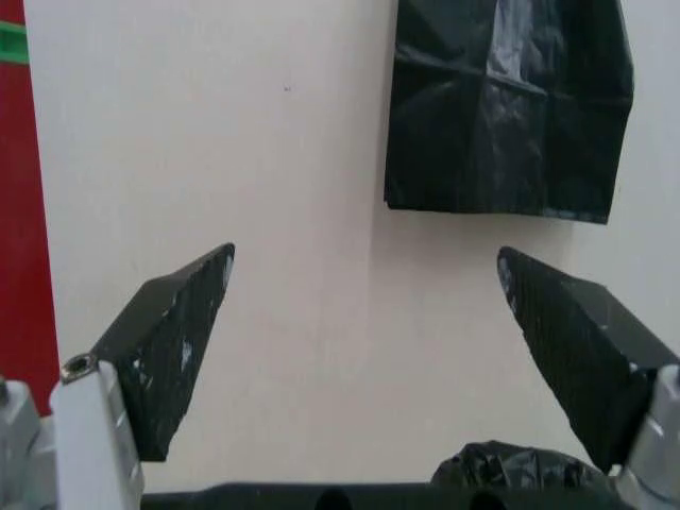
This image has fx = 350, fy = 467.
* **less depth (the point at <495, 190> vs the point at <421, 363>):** The point at <495, 190>
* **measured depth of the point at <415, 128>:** 39.1 cm
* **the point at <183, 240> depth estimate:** 43.0 cm
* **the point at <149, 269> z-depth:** 43.1 cm
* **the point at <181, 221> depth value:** 42.3 cm
